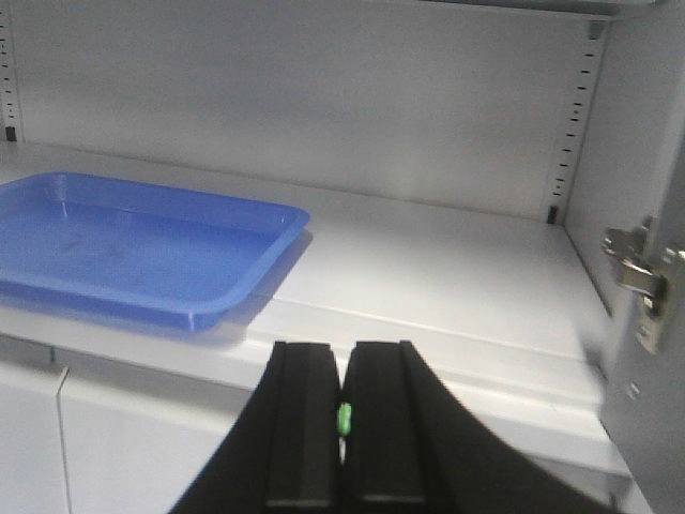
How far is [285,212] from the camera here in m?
0.57

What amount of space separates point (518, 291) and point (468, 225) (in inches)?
7.06

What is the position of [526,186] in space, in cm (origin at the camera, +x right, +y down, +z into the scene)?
(24.8, -7.3, 71.2)

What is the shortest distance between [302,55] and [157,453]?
0.53 meters

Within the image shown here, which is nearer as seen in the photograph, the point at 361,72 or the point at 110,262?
the point at 110,262

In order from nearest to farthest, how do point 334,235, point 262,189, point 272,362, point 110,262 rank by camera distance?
point 272,362
point 110,262
point 334,235
point 262,189

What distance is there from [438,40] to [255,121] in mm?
278

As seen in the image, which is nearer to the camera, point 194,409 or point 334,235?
point 194,409

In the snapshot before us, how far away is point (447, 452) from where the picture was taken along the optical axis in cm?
7.6

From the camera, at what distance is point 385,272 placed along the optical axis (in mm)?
516

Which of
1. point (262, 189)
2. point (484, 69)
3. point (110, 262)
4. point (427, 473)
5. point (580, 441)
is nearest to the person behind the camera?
point (427, 473)

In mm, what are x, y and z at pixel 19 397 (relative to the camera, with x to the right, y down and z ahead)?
(-258, 126, 429)

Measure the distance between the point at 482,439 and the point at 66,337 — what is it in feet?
1.31

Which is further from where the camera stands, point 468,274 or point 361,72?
point 361,72

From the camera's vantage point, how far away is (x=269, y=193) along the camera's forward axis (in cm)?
72.5

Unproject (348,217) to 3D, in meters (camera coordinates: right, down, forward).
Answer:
(0.009, -0.029, 0.660)

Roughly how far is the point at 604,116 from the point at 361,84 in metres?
0.30

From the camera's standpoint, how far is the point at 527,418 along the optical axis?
33.6 cm

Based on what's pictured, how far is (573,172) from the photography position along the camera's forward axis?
68.2 centimetres

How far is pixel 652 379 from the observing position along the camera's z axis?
28.0 centimetres

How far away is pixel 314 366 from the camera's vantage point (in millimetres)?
108

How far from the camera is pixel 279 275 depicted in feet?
1.60

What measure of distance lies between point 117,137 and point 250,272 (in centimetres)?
53.0
